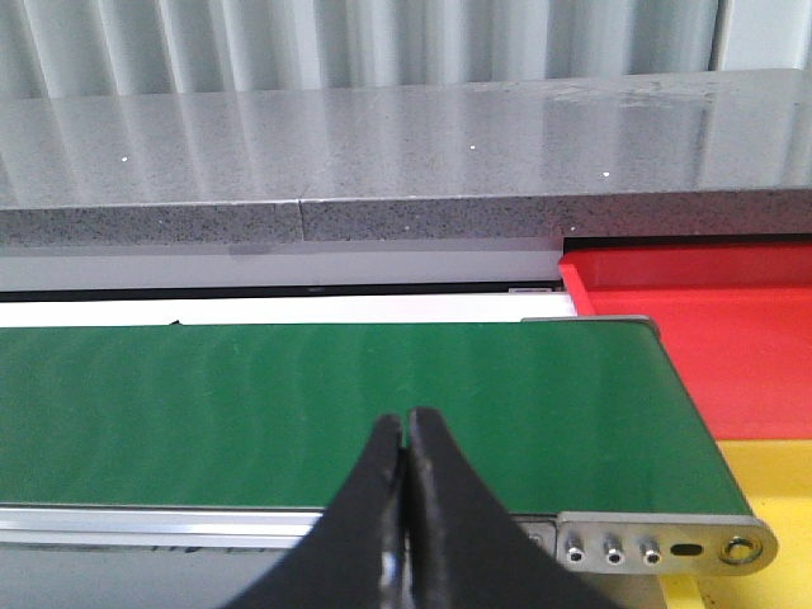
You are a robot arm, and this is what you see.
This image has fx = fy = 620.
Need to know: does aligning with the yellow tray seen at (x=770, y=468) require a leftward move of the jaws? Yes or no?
no
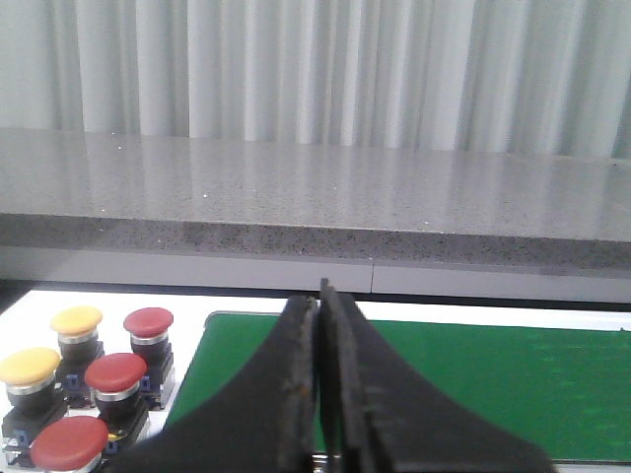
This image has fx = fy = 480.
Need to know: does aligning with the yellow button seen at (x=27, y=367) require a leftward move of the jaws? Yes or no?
yes
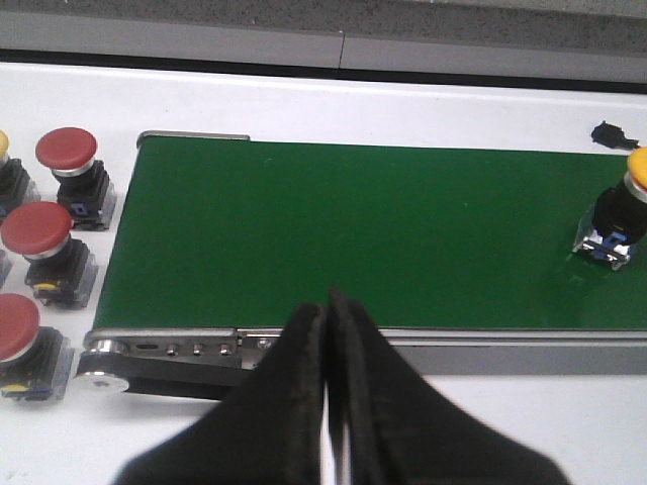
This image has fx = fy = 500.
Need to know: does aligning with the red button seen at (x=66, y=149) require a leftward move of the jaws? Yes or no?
yes
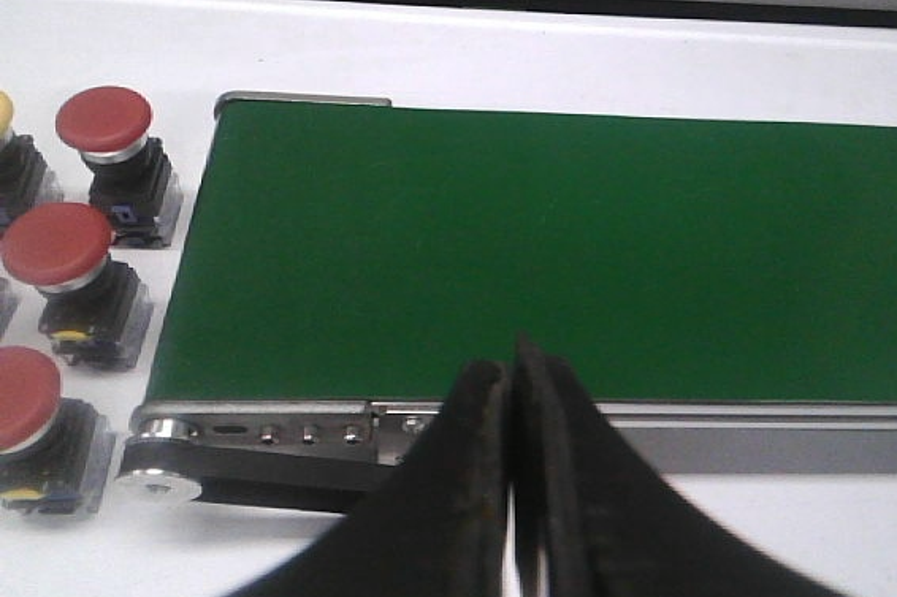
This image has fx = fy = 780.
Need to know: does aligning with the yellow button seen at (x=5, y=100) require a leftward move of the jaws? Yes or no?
yes
